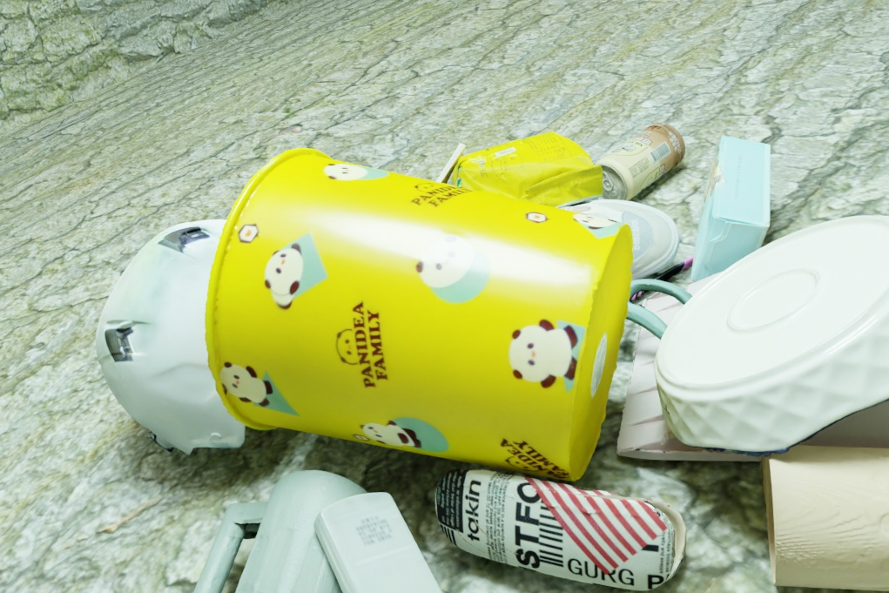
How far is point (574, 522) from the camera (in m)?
0.506
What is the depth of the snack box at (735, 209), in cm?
77.9
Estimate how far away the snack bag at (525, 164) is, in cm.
93.3
